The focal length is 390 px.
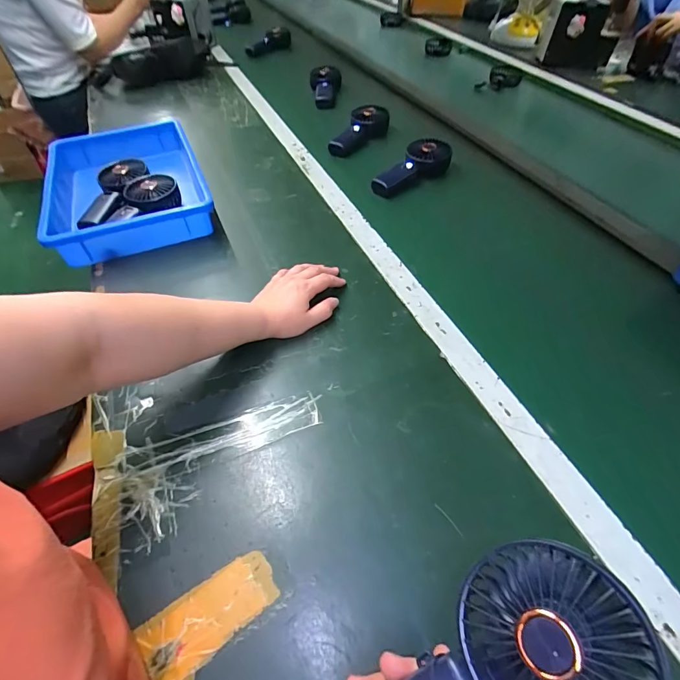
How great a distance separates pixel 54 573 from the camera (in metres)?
0.20

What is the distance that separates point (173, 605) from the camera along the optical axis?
1.028ft

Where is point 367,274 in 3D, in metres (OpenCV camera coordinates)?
(0.041, -0.097, 0.584)

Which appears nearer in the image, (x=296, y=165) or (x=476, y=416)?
(x=476, y=416)

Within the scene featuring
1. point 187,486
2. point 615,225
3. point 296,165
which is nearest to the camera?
point 187,486

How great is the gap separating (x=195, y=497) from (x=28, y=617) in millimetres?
196

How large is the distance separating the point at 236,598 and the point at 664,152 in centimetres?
153.8

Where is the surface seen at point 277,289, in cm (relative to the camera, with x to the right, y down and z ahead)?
(-8.0, -6.5, 50.2)

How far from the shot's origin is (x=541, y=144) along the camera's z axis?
4.141 ft

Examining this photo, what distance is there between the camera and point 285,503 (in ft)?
1.20

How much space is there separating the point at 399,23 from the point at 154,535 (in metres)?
2.05

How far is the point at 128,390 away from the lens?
1.464 ft

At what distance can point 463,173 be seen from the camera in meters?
0.83

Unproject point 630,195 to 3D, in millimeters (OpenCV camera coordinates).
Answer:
(935, -466, 1261)

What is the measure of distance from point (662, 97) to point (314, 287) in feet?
4.53

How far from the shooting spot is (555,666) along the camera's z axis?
0.18 metres

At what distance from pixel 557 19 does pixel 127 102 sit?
1.27m

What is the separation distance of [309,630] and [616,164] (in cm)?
150.4

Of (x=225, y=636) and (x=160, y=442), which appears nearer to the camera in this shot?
(x=225, y=636)

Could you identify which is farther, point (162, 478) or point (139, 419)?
point (139, 419)

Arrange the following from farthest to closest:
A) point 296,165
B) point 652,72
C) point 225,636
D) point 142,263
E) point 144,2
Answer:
point 144,2, point 652,72, point 296,165, point 142,263, point 225,636

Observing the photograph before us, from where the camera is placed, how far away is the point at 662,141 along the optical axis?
1139mm

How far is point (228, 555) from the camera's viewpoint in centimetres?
33.8
